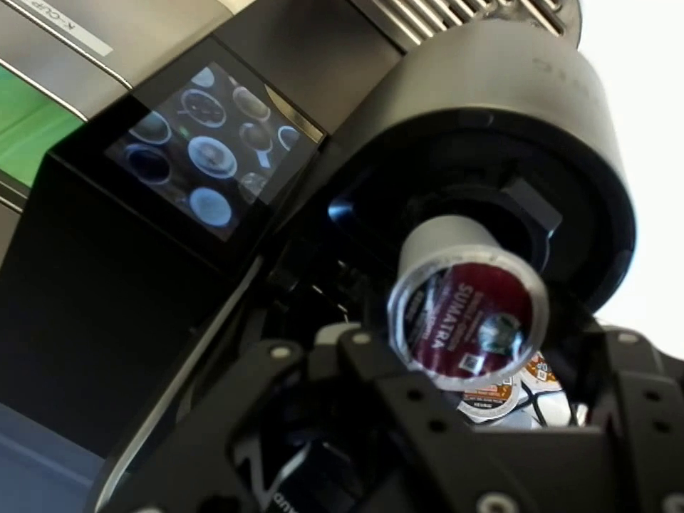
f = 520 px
Question: The spot at (590, 404) — depth, in centimetres? Roughly is fine.
Answer: 13 centimetres

Question: What's the front-to-back distance from the capsule at (468, 321) to the spot at (219, 54), relative to the camera, in centimetres? Roughly is fine.
Answer: 12 centimetres

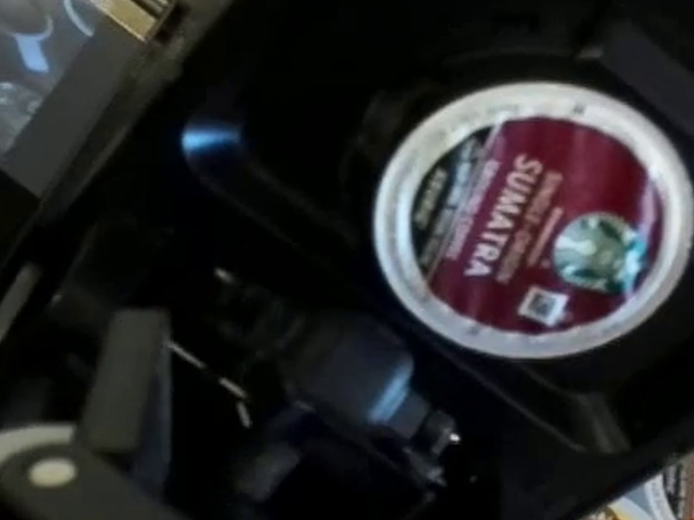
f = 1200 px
Question: The spot at (529, 176) — depth, in centimetres? Roughly is fine.
Answer: 19 centimetres

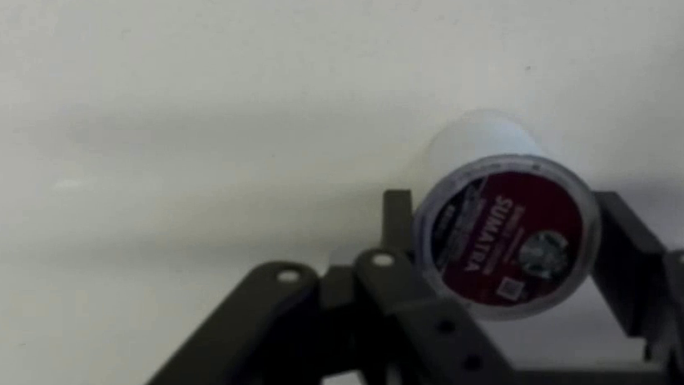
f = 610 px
Question: The spot at (198, 235) — depth, in centimetres? Roughly is fine.
Answer: 23 centimetres

